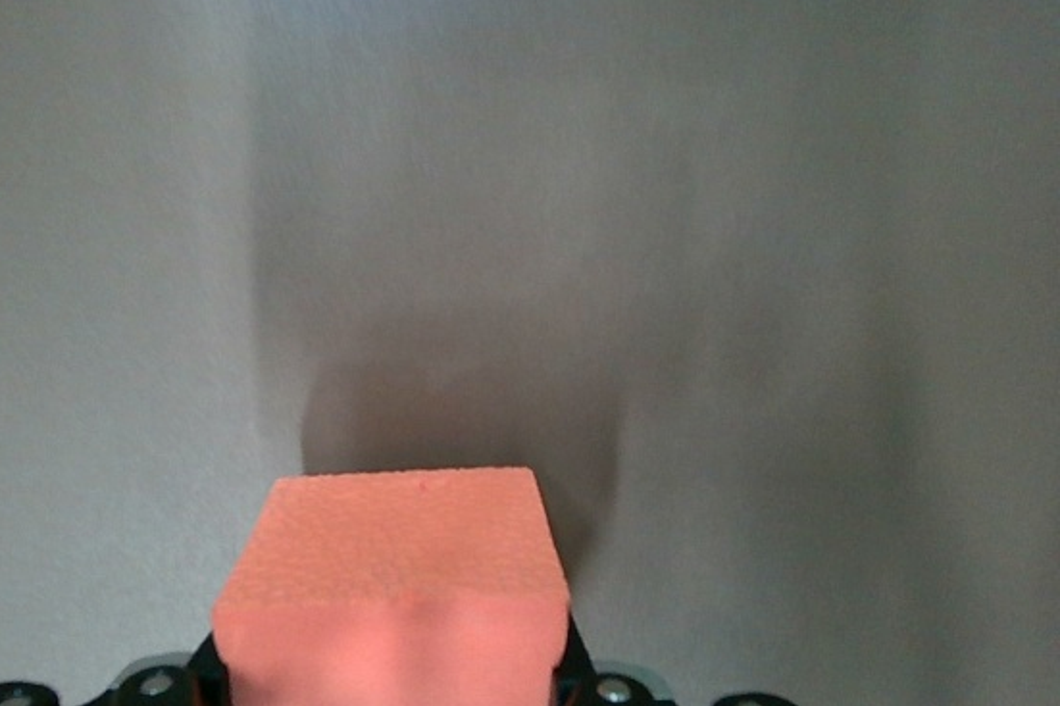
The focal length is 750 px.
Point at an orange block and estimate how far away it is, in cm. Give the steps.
Pixel: (391, 612)
Endpoints: (216, 640), (564, 640)
Apparent span = 564 − 216 = 348 px
True span ≈ 5.7 cm
Distance from the camera = focal length × true span ÷ apparent span = 750 × 5.7 ÷ 348 = 12.3 cm
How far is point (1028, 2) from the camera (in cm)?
16.3
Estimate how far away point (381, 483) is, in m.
0.165
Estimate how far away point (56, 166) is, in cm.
16.9
